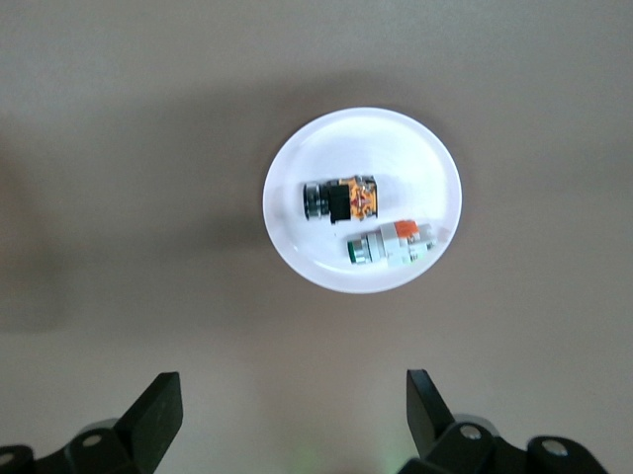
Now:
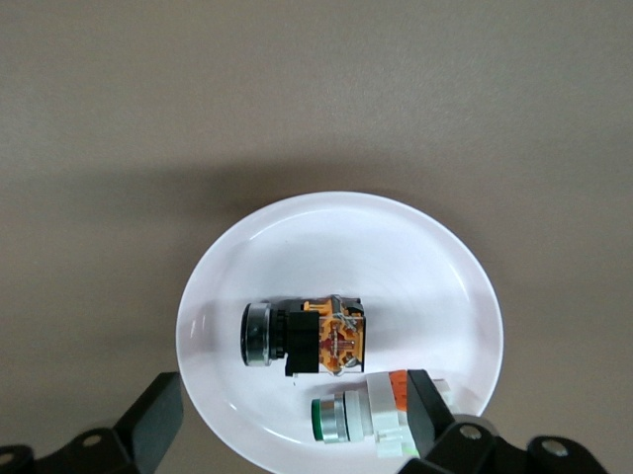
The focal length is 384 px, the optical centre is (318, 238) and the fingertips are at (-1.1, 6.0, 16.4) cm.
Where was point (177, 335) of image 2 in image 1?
[263, 207]
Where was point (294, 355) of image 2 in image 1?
[335, 210]
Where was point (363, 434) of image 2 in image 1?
[379, 256]
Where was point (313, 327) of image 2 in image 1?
[346, 194]
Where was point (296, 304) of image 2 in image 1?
[334, 181]
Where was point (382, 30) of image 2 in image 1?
out of view
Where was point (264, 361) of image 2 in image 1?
[318, 217]
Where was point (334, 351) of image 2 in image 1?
[359, 206]
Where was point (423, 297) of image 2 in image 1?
[414, 173]
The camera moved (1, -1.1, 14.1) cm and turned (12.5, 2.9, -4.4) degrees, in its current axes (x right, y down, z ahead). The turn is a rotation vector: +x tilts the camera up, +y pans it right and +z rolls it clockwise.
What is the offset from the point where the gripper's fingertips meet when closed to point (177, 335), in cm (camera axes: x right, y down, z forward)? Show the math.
Match in image 1: (263, 207)
Lens distortion: small
With the camera's turn undone = (263, 207) rotated by (-12.5, -2.9, 4.4) degrees = (242, 286)
Disparity in x = 242 - 177 = 65 px
Pixels from centre = 242 - 318 = -76 px
Depth = (focal length * move right - pixels from centre * move ahead) / disparity = (384 * 1 - (-76) * 14.1) / 65 = (384 - (-1071.6)) / 65 = 1455.6 / 65 = 22.4 cm
Right of the camera = (x - centre x) * depth / focal length = (177 - 318) * 22.4 / 384 = -8.2 cm
Down from the camera = (y - centre y) * depth / focal length = (335 - 238) * 22.4 / 384 = 5.7 cm
Offset = (right, down, depth) - fingertips = (-8.2, 5.7, 22.4) - (-1.1, 6.0, 16.4) = (-7.1, -0.3, 6.0) cm
Would closing now pinch that exact spot? no
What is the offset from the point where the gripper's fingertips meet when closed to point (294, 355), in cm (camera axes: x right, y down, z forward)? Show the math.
Match in image 1: (335, 210)
Lens distortion: small
With the camera's turn undone = (335, 210) rotated by (-12.5, -2.9, 4.4) degrees = (314, 295)
Disparity in y = 295 - 355 = -60 px
Pixels from centre = 295 - 238 = 57 px
Depth = (focal length * move down - pixels from centre * move ahead) / disparity = (384 * (-1.1) - 57 * 14.1) / (-60) = (-422.4 - 803.7) / (-60) = -1226.1 / (-60) = 20.4 cm
Right of the camera = (x - centre x) * depth / focal length = (294 - 318) * 20.4 / 384 = -1.3 cm
Down from the camera = (y - centre y) * depth / focal length = (355 - 238) * 20.4 / 384 = 6.2 cm
Offset = (right, down, depth) - fingertips = (-1.3, 6.2, 20.4) - (-1.1, 6.0, 16.4) = (-0.2, 0.2, 4.0) cm
Would closing now pinch that exact spot? no
